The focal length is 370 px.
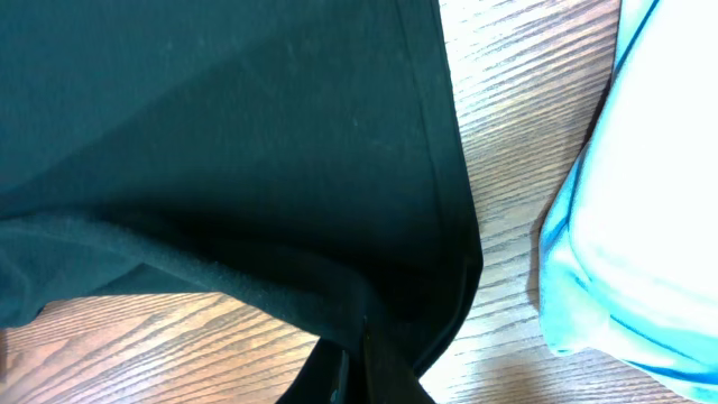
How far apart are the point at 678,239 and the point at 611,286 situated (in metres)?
0.039

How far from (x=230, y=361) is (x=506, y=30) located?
29.7 cm

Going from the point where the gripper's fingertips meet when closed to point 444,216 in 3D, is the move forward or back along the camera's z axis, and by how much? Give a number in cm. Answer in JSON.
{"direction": "forward", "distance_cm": 12.1}

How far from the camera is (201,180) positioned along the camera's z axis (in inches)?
9.65

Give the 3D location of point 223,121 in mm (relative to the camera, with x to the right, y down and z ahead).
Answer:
(-83, -49, 229)

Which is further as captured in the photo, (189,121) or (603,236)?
(189,121)

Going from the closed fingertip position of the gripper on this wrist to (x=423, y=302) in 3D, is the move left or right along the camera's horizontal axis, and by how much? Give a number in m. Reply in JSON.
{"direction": "right", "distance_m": 0.043}

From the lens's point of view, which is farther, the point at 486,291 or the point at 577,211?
the point at 486,291

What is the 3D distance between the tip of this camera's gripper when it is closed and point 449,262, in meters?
0.138

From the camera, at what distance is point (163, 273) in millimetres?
277

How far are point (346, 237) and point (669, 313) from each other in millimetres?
184

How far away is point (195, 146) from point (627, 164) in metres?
0.246

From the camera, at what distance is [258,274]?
245mm

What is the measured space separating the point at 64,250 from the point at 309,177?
22.6cm

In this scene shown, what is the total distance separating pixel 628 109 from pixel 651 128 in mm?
16

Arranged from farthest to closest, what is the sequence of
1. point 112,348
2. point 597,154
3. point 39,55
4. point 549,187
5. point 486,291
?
1. point 112,348
2. point 39,55
3. point 486,291
4. point 549,187
5. point 597,154

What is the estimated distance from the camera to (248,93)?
0.721ft

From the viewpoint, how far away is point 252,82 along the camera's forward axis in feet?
0.713

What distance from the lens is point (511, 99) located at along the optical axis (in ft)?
0.632

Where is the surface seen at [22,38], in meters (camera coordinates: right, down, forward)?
(-0.229, -0.111, 0.249)

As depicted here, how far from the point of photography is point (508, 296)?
220 mm

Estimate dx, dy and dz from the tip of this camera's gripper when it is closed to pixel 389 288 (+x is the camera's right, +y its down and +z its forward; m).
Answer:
(0.022, 0.021, 0.137)

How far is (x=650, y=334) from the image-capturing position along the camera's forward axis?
7.90 inches

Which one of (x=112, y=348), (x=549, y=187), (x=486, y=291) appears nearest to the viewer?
(x=549, y=187)

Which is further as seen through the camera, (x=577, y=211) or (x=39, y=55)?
(x=39, y=55)

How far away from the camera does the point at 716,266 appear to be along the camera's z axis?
184mm

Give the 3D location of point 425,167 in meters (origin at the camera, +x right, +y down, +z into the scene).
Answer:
(0.040, -0.019, 0.210)
